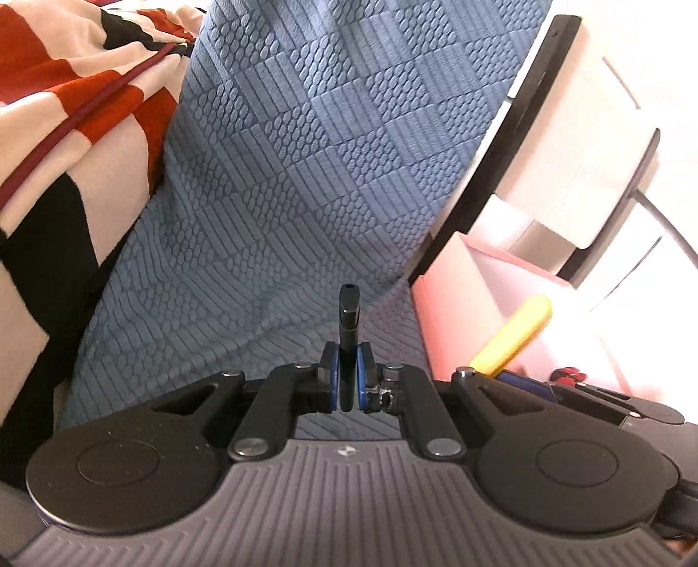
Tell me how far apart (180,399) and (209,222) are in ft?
1.093

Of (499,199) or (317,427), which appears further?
(499,199)

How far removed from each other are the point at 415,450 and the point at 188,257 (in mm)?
348

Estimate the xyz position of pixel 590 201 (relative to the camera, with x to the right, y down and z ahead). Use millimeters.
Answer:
(412, -125, 436)

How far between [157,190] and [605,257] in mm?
812

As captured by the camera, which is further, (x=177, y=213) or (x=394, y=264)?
(x=394, y=264)

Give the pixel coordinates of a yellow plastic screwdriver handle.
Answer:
[515, 334]

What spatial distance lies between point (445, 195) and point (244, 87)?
11.05 inches

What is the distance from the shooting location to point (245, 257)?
0.387m

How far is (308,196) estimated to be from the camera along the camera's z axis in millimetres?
392

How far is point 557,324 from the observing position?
0.524m

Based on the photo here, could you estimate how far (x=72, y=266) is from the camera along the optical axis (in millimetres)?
195

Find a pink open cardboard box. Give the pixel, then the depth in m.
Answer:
(454, 301), 0.393 m

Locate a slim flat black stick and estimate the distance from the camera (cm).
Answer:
[349, 332], 12.4 cm

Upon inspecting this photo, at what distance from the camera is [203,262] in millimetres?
352

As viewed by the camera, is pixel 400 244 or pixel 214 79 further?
pixel 400 244

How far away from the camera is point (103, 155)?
8.38 inches

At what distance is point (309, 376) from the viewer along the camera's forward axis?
10.1 cm

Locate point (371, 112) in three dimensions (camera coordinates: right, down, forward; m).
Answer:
(0.026, -0.184, 0.337)

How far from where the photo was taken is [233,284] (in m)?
0.356
